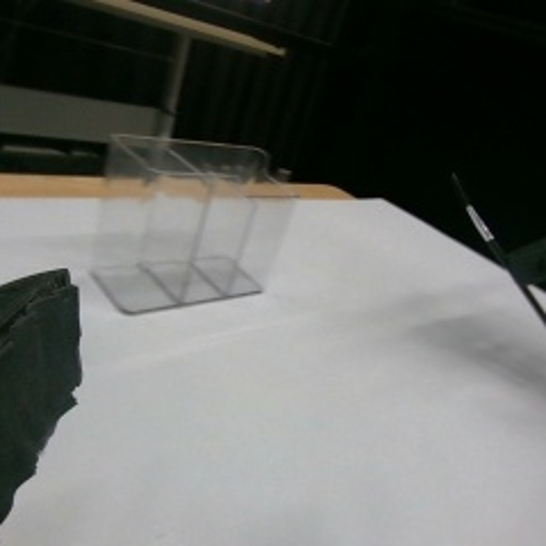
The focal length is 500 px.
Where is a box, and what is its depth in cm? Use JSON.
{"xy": [183, 221], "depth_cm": 31.0}
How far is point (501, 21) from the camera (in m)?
1.203
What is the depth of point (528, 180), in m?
1.192
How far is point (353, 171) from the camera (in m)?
1.612
